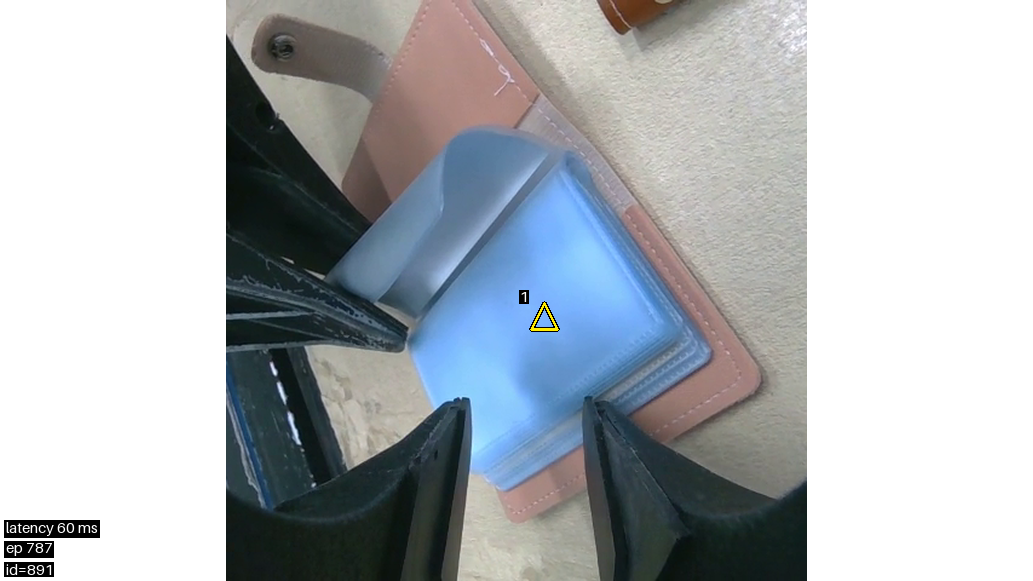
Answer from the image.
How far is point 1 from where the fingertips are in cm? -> About 3.1 centimeters
